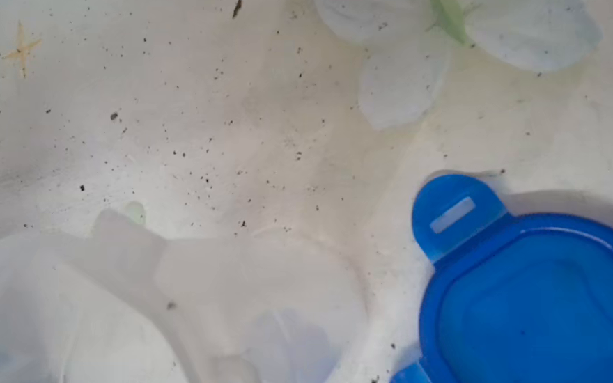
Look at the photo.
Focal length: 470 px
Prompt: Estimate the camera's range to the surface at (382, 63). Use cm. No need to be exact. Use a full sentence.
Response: The distance between the camera and the surface at (382, 63) comes out to 22 cm.

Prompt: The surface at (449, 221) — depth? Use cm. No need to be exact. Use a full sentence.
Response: The surface at (449, 221) has a depth from the camera of 20 cm.

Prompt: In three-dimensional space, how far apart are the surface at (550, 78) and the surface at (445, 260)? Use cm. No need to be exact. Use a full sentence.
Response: The surface at (550, 78) and the surface at (445, 260) are 8 cm apart.

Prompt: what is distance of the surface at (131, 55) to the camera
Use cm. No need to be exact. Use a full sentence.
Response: The surface at (131, 55) appears at a camera distance of 26 cm.

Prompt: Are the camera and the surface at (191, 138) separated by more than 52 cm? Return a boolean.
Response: false

